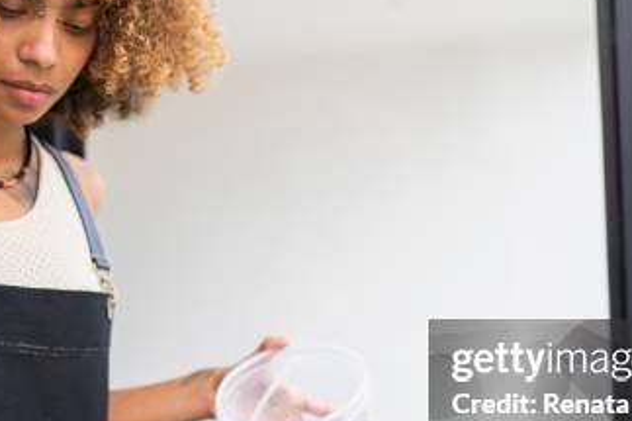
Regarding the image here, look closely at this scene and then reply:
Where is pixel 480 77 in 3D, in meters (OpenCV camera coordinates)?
(0.31, -0.25, 2.04)

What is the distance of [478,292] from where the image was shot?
1999 mm

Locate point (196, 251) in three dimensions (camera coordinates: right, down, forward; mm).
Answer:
(-236, 81, 2156)

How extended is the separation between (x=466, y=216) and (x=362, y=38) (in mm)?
404

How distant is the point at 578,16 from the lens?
2.00 meters

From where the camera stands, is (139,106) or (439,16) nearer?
(139,106)

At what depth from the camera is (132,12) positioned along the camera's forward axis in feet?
4.69

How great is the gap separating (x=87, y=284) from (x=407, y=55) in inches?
35.8

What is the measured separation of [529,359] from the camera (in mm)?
1974

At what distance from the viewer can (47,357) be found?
1.31 meters

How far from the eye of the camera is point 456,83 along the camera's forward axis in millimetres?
2050

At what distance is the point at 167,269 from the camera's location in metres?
2.17

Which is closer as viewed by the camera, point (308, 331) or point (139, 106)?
point (139, 106)

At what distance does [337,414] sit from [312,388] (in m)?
0.58

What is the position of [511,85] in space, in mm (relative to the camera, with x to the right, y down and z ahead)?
(361, -231, 2016)

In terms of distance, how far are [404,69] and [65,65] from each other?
88cm

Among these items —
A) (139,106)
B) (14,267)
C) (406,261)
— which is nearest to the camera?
(14,267)

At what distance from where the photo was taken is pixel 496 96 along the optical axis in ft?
6.64

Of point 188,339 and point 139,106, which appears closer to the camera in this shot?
point 139,106

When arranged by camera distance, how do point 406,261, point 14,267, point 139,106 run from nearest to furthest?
1. point 14,267
2. point 139,106
3. point 406,261

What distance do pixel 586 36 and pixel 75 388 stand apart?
115 centimetres

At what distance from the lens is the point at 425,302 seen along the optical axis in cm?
202

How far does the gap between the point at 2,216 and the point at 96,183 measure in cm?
34
